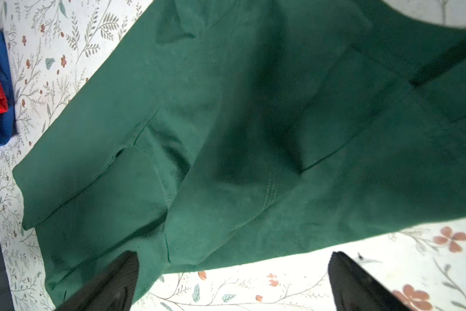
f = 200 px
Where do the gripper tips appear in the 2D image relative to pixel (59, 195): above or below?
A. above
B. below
B
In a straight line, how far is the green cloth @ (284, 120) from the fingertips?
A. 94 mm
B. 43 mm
A
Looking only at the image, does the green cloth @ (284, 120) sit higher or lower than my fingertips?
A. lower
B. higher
B
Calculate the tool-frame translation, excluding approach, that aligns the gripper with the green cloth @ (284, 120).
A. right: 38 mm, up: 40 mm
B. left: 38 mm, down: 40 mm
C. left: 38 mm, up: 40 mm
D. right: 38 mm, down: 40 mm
A
